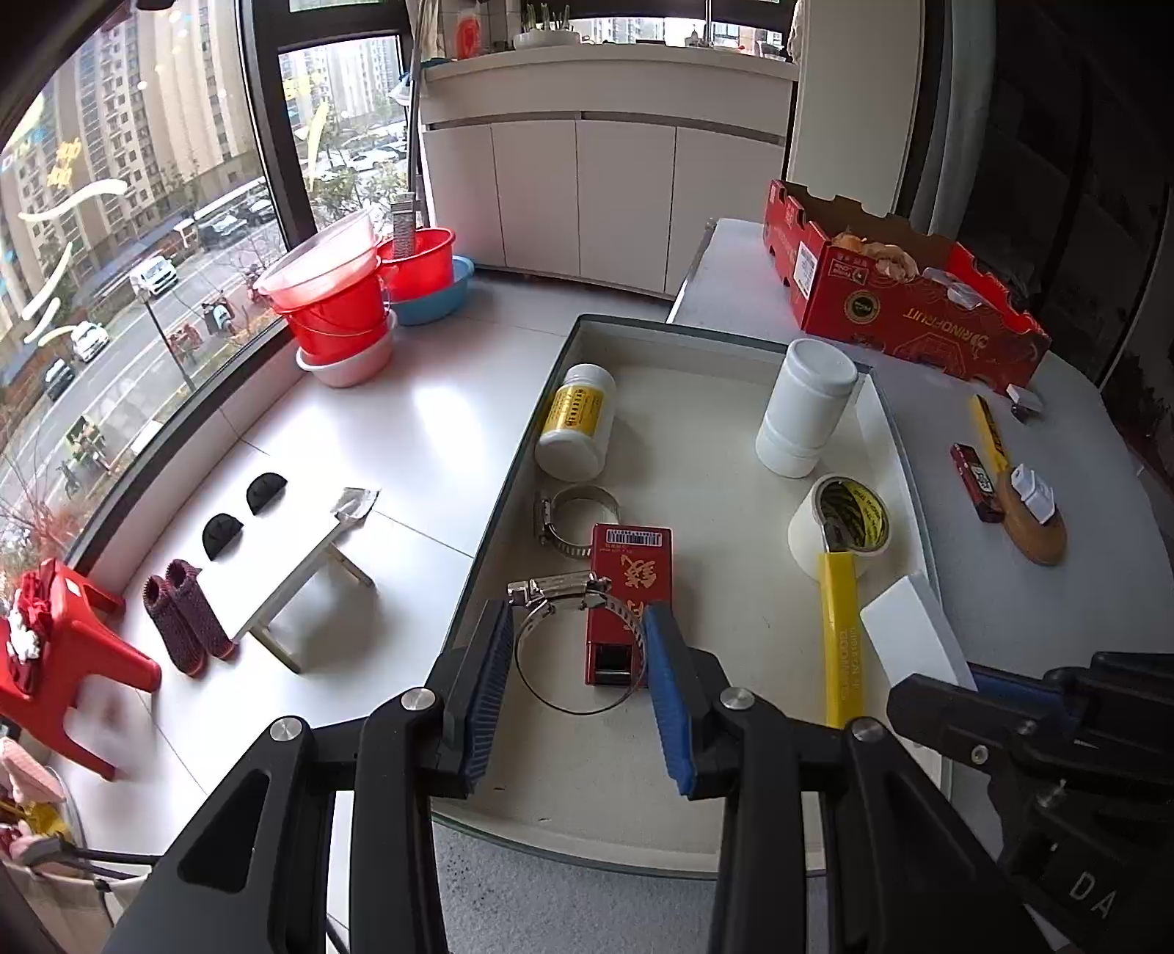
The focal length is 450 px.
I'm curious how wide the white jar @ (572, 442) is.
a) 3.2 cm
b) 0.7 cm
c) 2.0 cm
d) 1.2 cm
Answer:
a
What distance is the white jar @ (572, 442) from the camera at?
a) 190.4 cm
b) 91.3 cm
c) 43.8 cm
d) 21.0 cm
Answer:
d
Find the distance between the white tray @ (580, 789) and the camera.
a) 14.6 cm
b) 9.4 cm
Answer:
a
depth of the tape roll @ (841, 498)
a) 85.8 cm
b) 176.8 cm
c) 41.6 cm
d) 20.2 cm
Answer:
d
